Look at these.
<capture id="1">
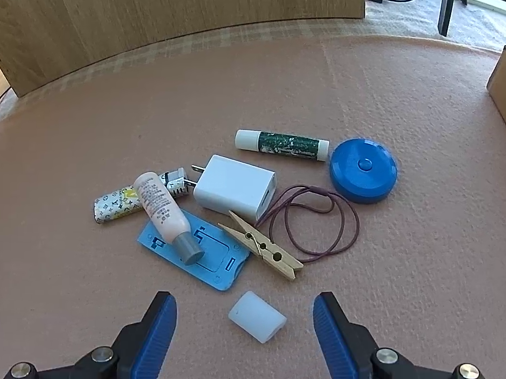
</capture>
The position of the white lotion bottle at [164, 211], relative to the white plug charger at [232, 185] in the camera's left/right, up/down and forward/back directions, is 1.8 in left, 0.7 in down and 0.2 in back.
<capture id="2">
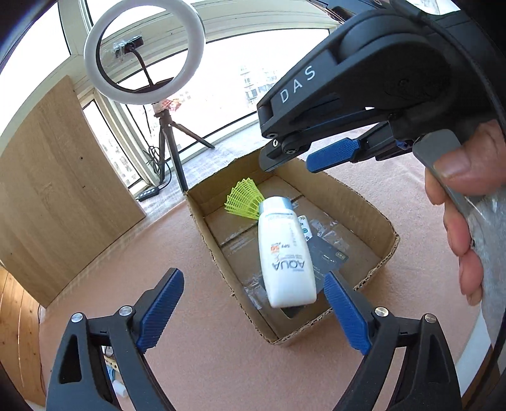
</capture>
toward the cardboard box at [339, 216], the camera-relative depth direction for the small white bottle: farther
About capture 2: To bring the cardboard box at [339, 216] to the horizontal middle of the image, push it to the left.
